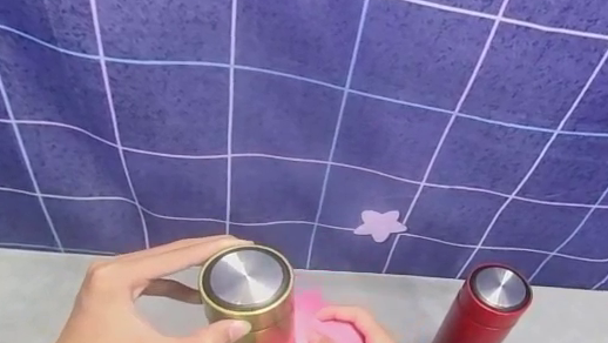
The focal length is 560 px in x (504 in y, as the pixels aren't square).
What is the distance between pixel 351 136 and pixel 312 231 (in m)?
0.18

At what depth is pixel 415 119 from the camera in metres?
0.54

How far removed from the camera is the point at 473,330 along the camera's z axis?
513mm

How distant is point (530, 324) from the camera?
0.69m

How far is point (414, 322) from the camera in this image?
0.69 m

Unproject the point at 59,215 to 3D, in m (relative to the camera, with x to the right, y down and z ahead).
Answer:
(-0.280, 0.060, 0.700)

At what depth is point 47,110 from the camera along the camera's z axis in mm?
593

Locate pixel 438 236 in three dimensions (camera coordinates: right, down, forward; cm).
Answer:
(16.7, 8.9, 67.8)

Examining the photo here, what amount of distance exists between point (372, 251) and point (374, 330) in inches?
9.39

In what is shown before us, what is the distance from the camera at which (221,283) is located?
37.8 centimetres

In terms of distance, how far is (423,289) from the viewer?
2.374 ft

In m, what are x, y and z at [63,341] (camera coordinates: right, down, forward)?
(-0.153, 0.123, 0.376)

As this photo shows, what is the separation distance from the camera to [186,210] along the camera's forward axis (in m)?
0.66

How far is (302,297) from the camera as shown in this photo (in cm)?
52.8

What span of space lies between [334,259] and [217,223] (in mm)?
166
